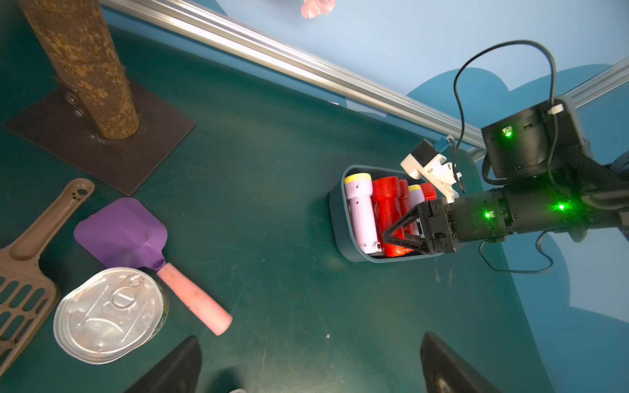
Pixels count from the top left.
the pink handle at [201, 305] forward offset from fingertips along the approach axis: 5 inches
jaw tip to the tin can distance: 8 inches
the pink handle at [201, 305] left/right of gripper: Left
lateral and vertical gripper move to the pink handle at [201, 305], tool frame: Left by 5 inches; down by 5 inches
